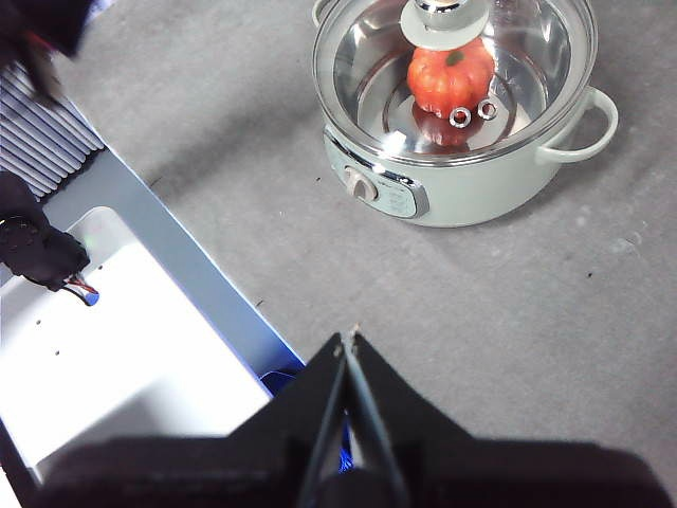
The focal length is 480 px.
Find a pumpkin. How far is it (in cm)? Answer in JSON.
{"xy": [445, 79], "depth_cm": 45.2}
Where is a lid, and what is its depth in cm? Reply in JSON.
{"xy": [473, 101], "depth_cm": 46.9}
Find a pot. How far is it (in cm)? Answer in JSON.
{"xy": [396, 159], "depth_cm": 39.0}
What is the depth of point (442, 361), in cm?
45.3
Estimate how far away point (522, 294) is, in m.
0.460
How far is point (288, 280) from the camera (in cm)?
51.7
